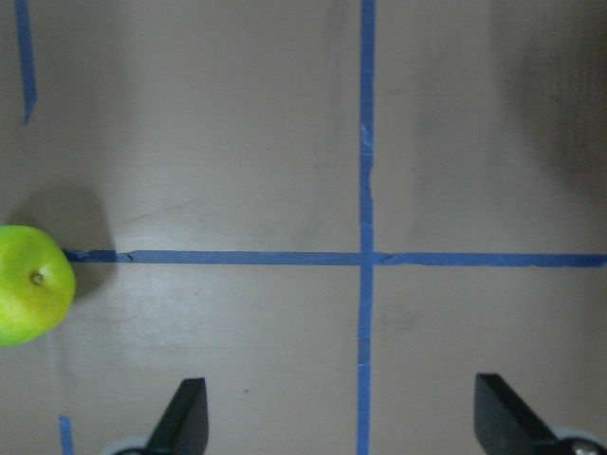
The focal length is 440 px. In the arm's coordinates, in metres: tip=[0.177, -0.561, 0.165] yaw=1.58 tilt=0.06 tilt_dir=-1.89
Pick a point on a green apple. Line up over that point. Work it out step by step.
Green apple: pixel (36, 274)
Going straight down, the gripper lands at: (336, 284)
Offset right in the picture ≈ -0.191 m
Offset up in the picture ≈ 0.020 m
Picture right, in the arm's axes = (cos(yaw), sin(yaw)) = (cos(1.58), sin(1.58)) = (-0.009, 1.000)
Picture up, in the arm's axes = (-sin(yaw), cos(yaw)) = (-1.000, -0.009)
Move = offset right × picture right + offset up × picture up = -0.191 × (-0.009, 1.000) + 0.020 × (-1.000, -0.009) = (-0.018, -0.191) m
Goal = tip + move = (0.177, -0.561) + (-0.018, -0.191) = (0.159, -0.752) m
Distance to move = √((-0.018)² + (-0.191)²) = 0.192 m
Lined up to begin with (within 0.02 m)? 0.192 ≥ 0.02, so no
